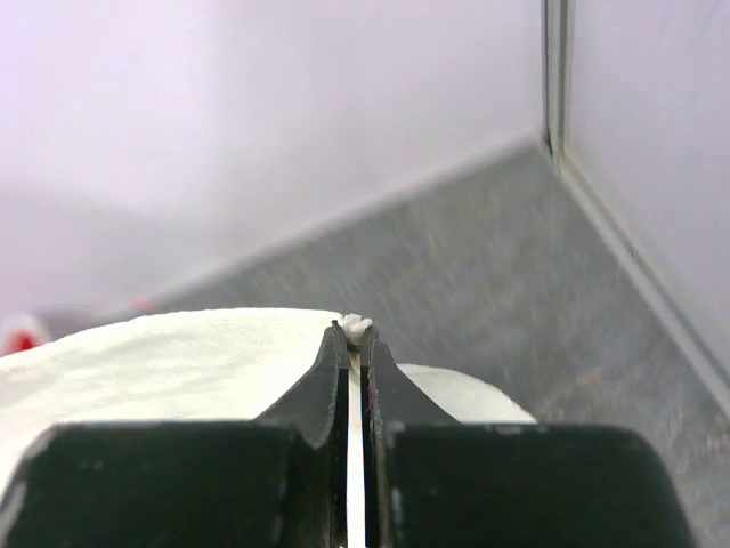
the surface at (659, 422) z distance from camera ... 46.3 cm
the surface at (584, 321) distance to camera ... 54.0 cm
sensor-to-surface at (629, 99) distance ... 48.3 cm
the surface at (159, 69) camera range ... 51.2 cm
